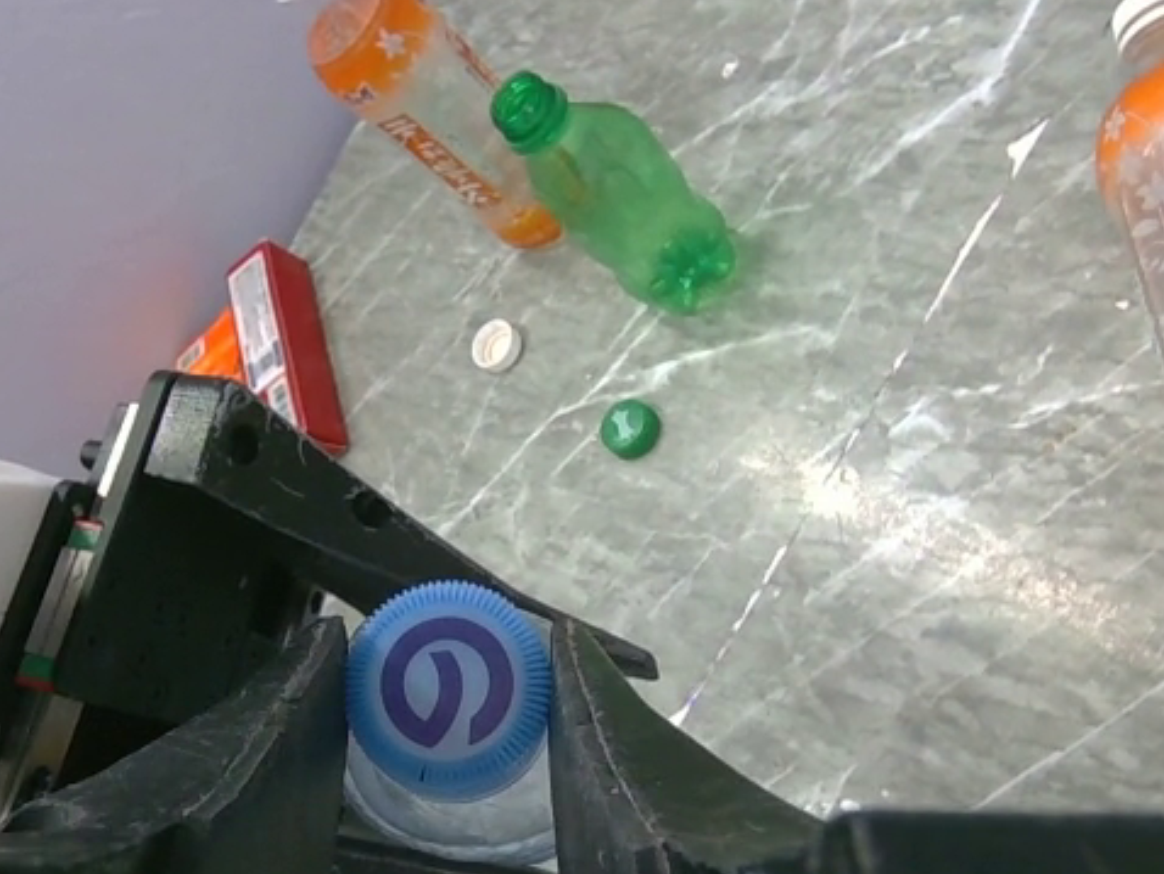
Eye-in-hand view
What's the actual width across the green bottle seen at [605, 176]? 58 mm
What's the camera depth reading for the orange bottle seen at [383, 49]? 452 mm
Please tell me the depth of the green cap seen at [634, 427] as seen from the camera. 494 mm
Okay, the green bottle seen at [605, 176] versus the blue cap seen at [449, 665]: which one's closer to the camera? the blue cap
